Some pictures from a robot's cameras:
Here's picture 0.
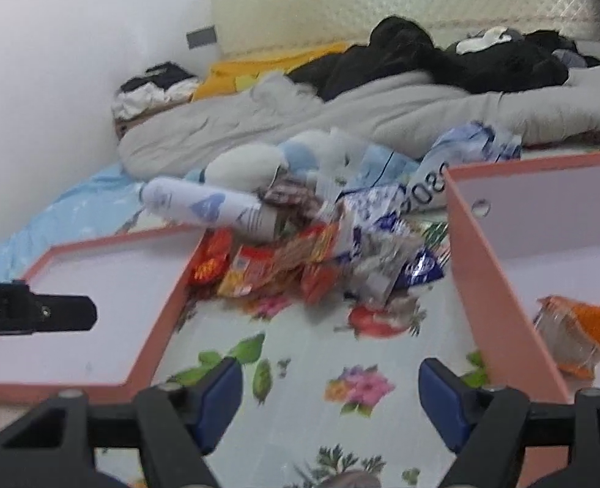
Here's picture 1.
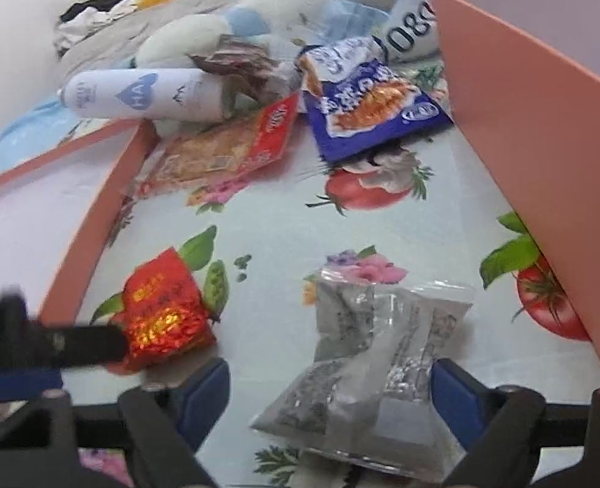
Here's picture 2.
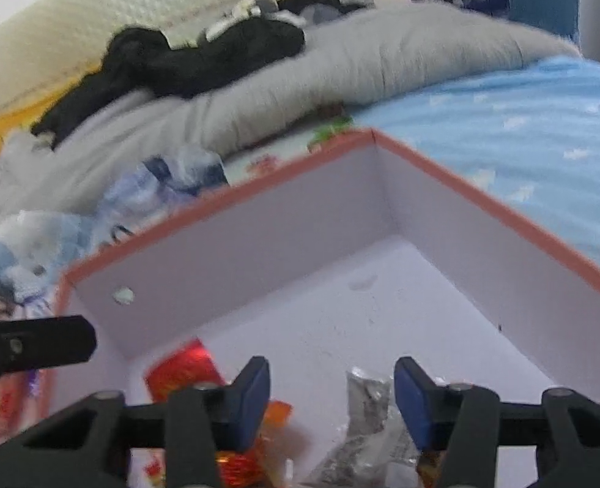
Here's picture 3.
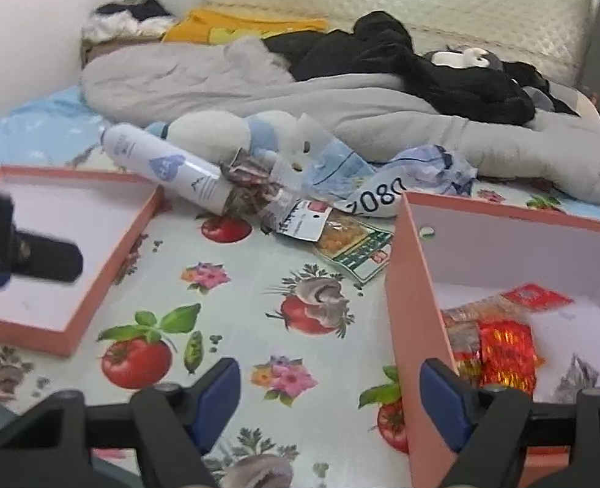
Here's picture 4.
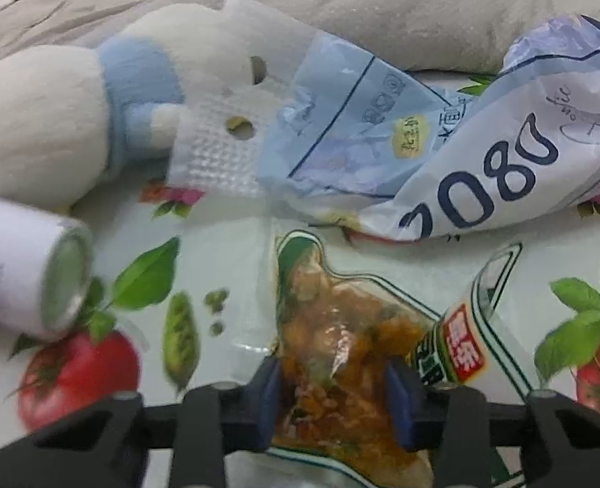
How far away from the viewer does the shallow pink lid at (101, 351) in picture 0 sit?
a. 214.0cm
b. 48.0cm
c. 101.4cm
b. 48.0cm
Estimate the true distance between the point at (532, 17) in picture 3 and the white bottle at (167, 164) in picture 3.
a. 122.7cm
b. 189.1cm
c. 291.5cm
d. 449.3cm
b. 189.1cm
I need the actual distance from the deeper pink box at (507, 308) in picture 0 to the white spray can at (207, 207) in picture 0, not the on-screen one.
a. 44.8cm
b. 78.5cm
a. 44.8cm
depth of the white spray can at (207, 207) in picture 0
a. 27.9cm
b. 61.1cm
b. 61.1cm
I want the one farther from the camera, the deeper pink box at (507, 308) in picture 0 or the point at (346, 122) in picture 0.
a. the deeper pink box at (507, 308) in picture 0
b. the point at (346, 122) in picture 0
b. the point at (346, 122) in picture 0
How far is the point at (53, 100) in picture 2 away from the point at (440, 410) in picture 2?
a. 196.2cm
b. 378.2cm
a. 196.2cm
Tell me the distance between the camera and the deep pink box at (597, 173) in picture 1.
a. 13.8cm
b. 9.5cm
a. 13.8cm
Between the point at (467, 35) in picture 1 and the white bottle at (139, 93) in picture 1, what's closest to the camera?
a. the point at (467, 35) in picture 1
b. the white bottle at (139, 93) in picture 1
a. the point at (467, 35) in picture 1
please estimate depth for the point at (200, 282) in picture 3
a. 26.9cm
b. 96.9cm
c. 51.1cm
c. 51.1cm
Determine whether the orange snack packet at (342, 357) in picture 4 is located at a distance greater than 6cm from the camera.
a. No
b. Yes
b. Yes
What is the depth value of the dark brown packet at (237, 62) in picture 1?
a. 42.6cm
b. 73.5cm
a. 42.6cm
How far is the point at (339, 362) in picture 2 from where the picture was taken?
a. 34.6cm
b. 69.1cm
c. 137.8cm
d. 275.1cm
a. 34.6cm
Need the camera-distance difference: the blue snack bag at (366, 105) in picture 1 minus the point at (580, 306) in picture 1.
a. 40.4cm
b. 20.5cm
b. 20.5cm
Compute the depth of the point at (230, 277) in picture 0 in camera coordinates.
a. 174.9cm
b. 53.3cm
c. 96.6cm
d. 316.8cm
b. 53.3cm
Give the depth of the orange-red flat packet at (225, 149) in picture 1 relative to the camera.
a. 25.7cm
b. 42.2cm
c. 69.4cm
b. 42.2cm
